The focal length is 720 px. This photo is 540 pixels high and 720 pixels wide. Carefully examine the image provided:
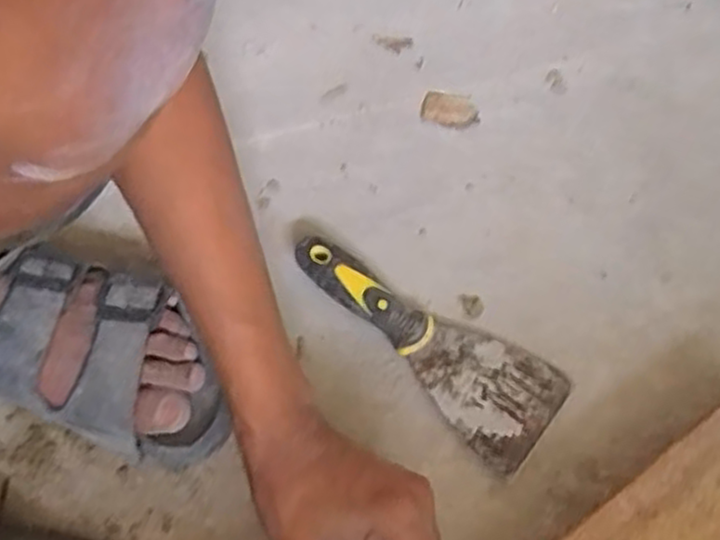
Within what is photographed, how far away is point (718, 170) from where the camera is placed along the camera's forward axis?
50.3 cm

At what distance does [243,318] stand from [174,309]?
0.368 feet

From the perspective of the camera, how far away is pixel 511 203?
51.3 centimetres

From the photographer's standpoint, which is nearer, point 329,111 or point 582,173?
point 582,173

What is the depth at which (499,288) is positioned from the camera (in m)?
0.487

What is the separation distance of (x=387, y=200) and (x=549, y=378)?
17.0cm

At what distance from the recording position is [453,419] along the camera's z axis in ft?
1.485

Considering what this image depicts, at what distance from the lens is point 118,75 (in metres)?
0.136

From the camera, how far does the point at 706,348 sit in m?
0.457

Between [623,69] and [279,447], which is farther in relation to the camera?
[623,69]

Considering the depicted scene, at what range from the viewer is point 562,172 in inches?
20.20

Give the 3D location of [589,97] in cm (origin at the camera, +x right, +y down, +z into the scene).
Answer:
(17.8, -13.4, 53.9)

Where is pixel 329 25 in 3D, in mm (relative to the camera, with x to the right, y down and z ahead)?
(-26, -213, 615)

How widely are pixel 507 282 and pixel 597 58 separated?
0.682ft

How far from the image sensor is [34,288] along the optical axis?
0.455 metres

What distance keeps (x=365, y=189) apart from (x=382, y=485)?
23.3 cm

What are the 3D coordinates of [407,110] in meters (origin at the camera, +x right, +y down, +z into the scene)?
(0.038, -0.125, 0.553)

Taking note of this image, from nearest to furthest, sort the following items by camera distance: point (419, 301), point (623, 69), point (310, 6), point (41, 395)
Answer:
point (41, 395)
point (419, 301)
point (623, 69)
point (310, 6)

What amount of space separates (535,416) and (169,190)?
255mm

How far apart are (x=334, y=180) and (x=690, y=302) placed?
26.3cm

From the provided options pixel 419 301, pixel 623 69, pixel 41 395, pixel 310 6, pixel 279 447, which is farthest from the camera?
pixel 310 6

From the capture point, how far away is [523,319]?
0.478 metres

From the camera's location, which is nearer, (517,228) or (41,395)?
(41,395)
